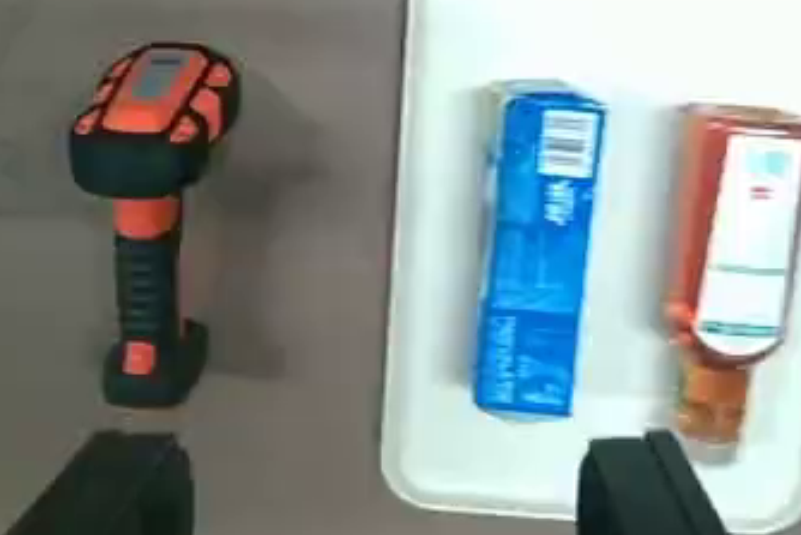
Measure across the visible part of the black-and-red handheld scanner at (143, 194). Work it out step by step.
Real span ≈ 19.8 cm
Endpoints: (116, 405), (164, 43)
Span in pixels = √((164 - 116)² + (405 - 43)²) = 365 px
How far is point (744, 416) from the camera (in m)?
0.515
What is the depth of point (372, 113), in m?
0.533
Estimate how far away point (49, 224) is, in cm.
55.6
